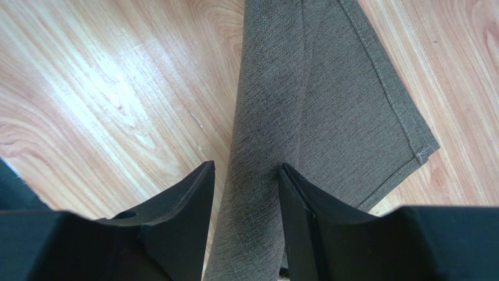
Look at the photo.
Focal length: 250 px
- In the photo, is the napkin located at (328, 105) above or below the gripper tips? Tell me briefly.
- The napkin located at (328, 105) appears above the gripper tips in the photo.
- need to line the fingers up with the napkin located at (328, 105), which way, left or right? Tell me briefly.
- Hmm, right.
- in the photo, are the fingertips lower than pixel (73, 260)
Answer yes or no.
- No.
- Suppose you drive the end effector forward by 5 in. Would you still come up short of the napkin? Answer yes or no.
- no
